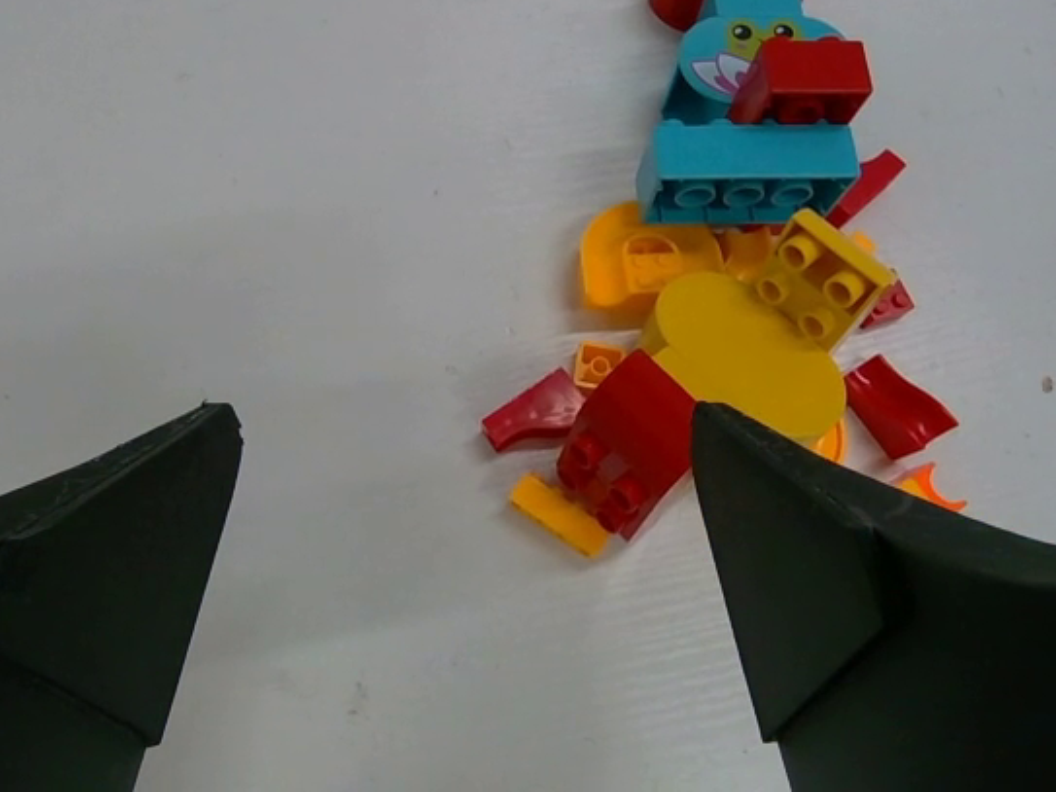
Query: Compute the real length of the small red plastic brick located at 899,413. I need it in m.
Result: Roughly 0.032 m
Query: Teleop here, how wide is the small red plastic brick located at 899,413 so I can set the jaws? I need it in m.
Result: Roughly 0.020 m
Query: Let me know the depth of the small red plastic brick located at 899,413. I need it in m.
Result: Roughly 0.246 m
